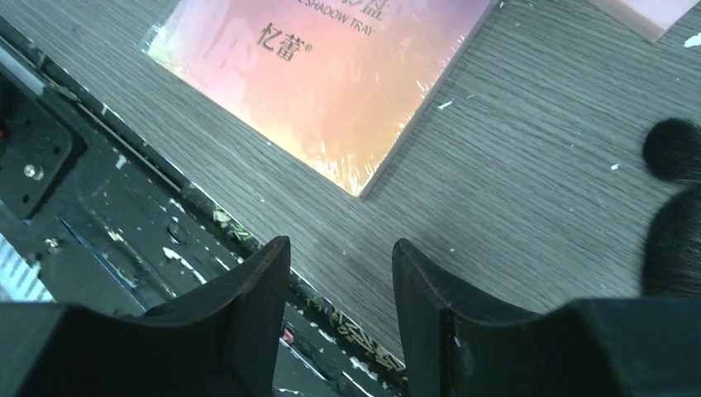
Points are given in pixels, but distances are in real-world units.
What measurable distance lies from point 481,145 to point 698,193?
0.273 ft

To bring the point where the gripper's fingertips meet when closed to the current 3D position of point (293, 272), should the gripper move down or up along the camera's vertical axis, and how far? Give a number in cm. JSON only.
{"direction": "down", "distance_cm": 1.9}

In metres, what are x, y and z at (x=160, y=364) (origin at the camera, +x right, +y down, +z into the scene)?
(-0.027, 0.024, 0.052)

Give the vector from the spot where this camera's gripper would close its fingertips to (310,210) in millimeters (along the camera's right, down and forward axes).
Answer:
(-16, -14, 42)

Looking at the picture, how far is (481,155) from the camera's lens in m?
0.17

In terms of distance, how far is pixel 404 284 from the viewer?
11.6 centimetres

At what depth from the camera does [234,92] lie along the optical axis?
203 mm

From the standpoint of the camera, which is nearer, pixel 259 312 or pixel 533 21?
pixel 259 312

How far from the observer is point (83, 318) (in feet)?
0.12

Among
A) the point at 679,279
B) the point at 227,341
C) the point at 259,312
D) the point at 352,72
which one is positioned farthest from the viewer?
the point at 352,72

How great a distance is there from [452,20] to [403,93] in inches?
1.66

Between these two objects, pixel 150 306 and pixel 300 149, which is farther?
pixel 150 306

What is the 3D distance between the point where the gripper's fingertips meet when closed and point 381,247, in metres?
0.04

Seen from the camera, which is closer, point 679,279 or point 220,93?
point 679,279

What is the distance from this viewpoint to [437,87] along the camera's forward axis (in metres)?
0.18

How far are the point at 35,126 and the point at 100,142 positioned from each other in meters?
0.05

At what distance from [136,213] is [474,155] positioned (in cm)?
20.3

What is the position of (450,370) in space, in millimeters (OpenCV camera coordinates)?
(20, 31, 67)

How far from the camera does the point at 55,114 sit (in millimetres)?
254

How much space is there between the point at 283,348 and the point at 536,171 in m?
0.15

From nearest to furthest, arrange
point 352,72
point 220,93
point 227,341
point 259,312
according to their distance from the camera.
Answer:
point 227,341, point 259,312, point 352,72, point 220,93

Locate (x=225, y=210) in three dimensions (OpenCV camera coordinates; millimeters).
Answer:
(-70, 4, 208)

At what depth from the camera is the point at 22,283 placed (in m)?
0.24

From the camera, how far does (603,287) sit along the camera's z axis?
0.15 meters

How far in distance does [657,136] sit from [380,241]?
0.13 meters

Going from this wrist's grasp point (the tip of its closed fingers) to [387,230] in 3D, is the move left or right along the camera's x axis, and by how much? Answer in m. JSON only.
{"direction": "right", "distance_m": 0.023}

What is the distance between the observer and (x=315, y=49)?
19.1 cm
